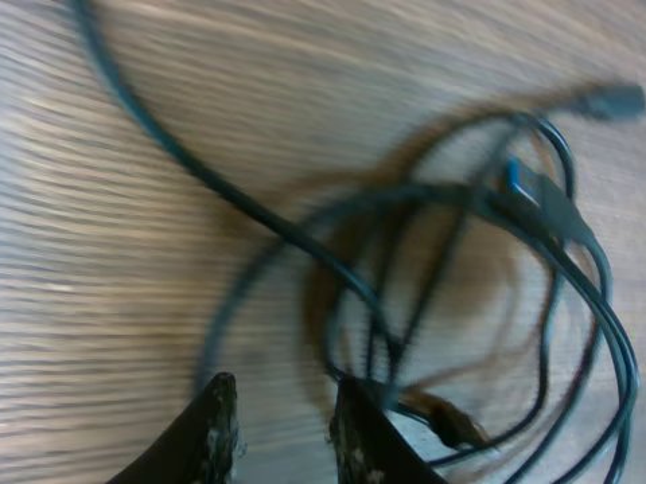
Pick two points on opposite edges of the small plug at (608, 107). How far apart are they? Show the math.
True span ~ 1.2 cm
Opposite edges: (608, 86), (608, 120)
Span in the image = 120 - 86 = 34 px
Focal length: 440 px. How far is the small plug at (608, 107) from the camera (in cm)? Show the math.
Distance = focal length * true span / span in the image = 440 * 1.2 / 34 = 15.5 cm
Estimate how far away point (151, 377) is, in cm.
10.5
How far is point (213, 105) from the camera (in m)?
0.095
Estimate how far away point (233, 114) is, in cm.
9.7
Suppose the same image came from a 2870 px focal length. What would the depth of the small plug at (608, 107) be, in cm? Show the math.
Distance = focal length * true span / span in the image = 2870 * 1.2 / 34 = 101.3 cm
